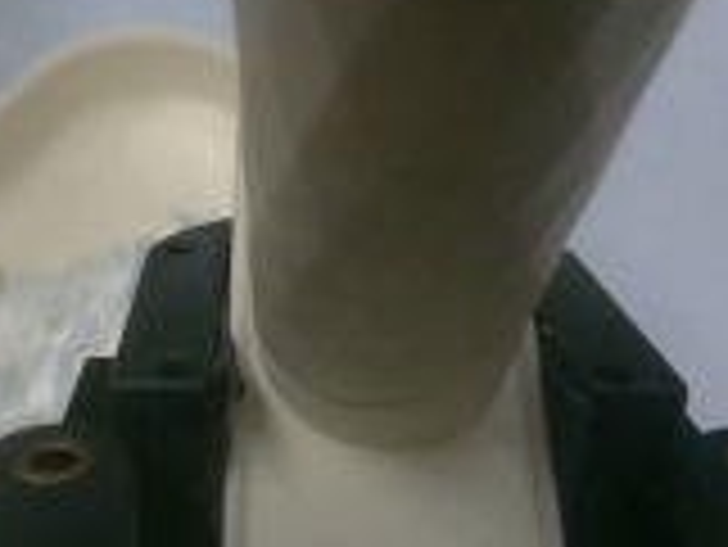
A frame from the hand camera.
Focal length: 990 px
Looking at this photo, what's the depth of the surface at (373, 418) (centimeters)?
7.9 centimeters
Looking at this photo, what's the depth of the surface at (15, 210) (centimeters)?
20.1 centimeters
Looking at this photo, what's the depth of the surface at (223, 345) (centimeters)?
8.5 centimeters
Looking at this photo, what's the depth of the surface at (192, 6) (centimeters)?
25.9 centimeters
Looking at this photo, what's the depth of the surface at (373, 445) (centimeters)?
8.2 centimeters
